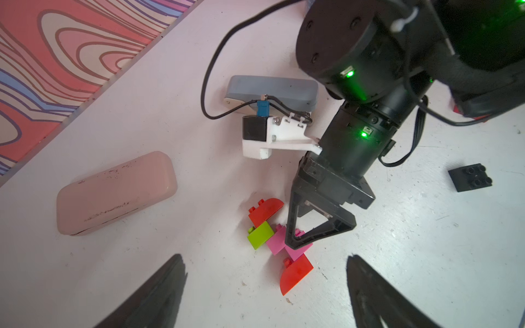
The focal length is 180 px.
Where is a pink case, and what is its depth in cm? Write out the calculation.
Location: (119, 192)
Edges: (105, 170), (123, 217)
Apparent size = sqrt((123 - 105)^2 + (217 - 170)^2) = 50 px
True size: about 7.0 cm
Depth = focal length * true size / apparent size = 180 * 7.0 / 50 = 25.2 cm
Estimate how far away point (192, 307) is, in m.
0.24
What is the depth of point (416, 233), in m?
0.26
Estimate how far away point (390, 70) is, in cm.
12.8
